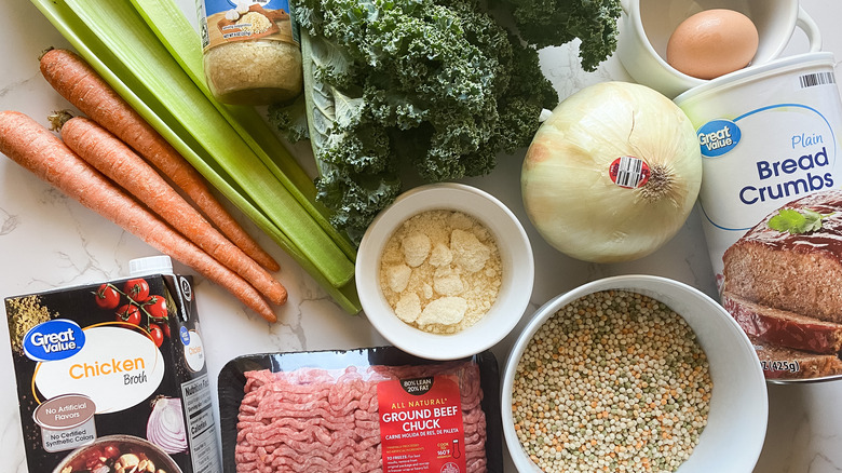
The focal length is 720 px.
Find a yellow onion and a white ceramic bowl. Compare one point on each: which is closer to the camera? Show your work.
Yellow onion: pixel (608, 177), depth ≈ 38.3 cm
White ceramic bowl: pixel (507, 256), depth ≈ 43.3 cm
Depths: 38.3 < 43.3
Closer: yellow onion
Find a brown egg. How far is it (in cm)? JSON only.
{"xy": [713, 43], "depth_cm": 41.9}
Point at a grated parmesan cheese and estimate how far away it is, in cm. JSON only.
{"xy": [440, 271], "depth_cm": 43.2}
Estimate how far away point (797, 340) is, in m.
0.405
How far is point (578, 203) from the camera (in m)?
0.393
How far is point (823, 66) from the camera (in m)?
0.396
